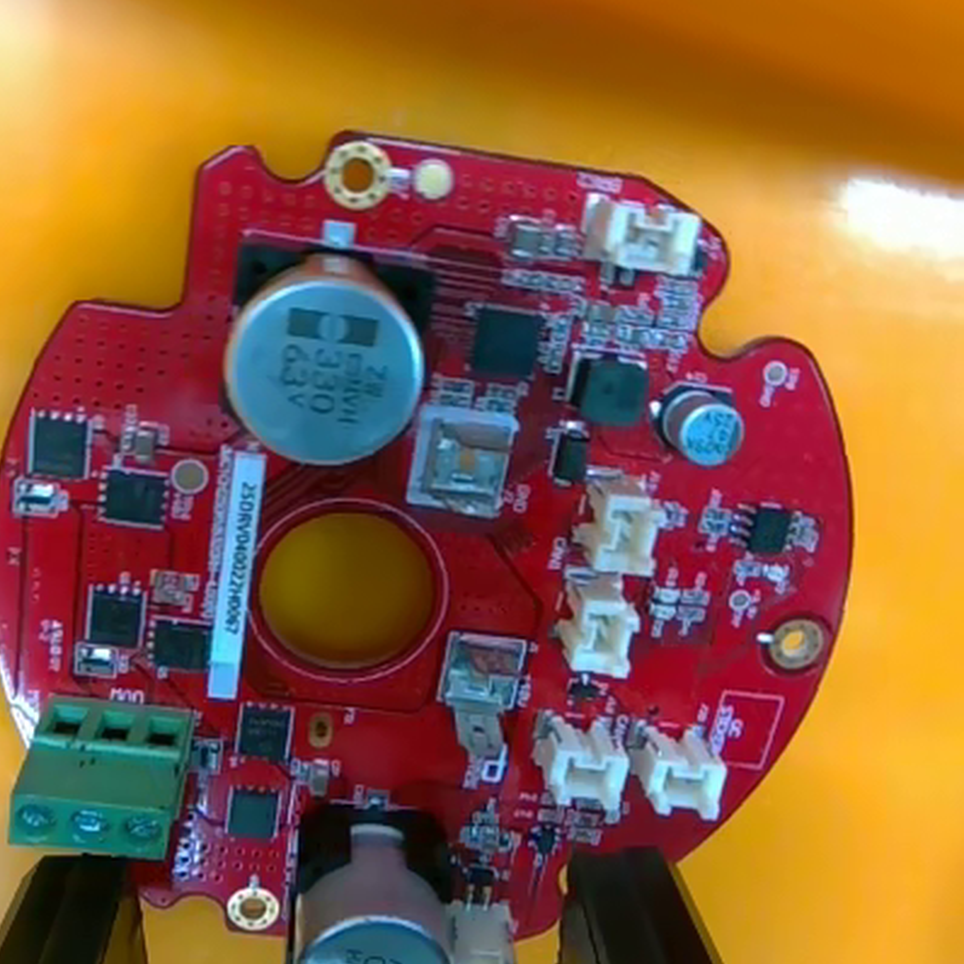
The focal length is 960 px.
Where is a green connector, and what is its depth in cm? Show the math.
Location: (90, 776)
Edge pixels: (22, 768), (183, 787)
Span in the image = √((183 - 22)² + (787 - 768)²) = 162 px
Actual span ≈ 1.6 cm
Depth = focal length × actual span / span in the image = 960 × 1.6 / 162 = 9.5 cm
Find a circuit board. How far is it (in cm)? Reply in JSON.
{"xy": [630, 577], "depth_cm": 10.0}
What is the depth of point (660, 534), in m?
0.099
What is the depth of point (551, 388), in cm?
9.4
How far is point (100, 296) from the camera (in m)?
0.093
